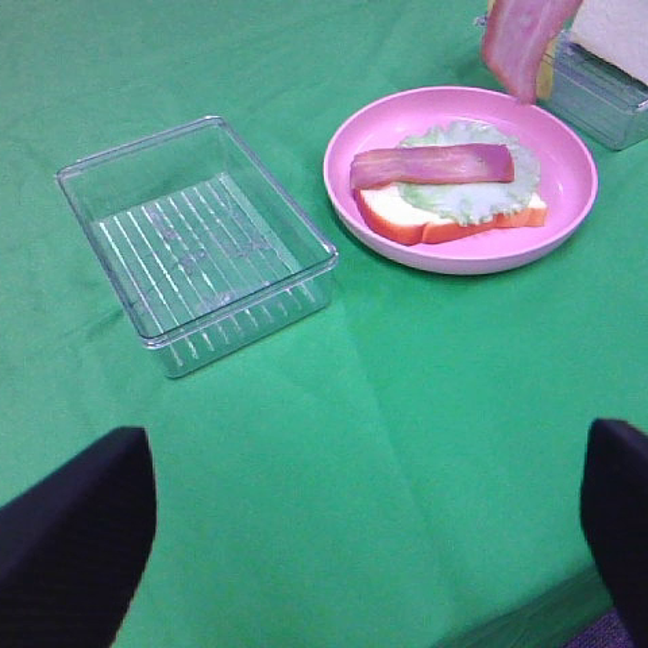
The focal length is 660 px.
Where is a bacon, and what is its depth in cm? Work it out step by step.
Position in the image: (459, 162)
Edge pixels: (352, 169), (512, 161)
Size in the image = √((512 − 352)² + (169 − 161)²) = 160 px
Actual size ≈ 12.5 cm
Depth = focal length × actual size ÷ size in the image = 660 × 12.5 ÷ 160 = 51.6 cm
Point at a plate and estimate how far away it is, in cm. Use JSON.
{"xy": [405, 114], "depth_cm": 58.2}
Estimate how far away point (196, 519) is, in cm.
36.8
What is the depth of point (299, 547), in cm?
35.8
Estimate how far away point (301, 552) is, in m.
0.356
